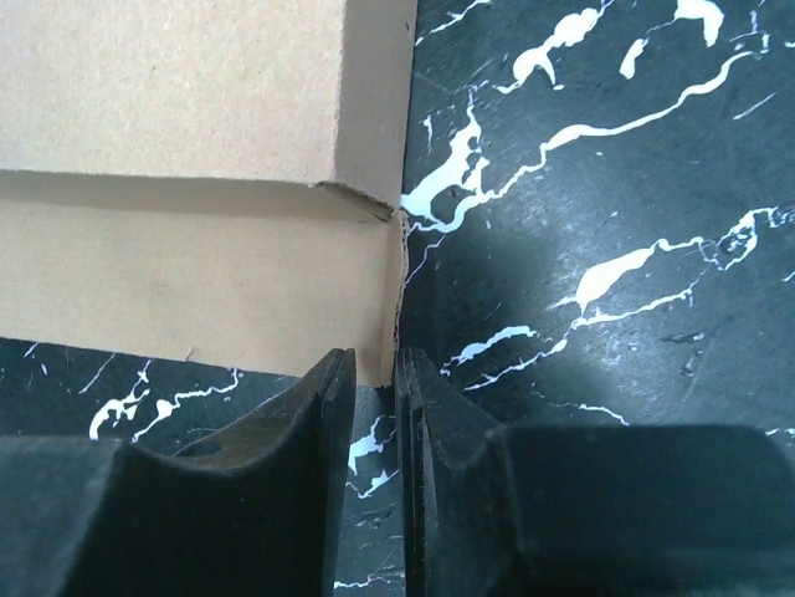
- the box at (x=203, y=149) left-right relation to gripper: left
- the box at (x=203, y=149) depth along approach from fingertips (inches): 0.7
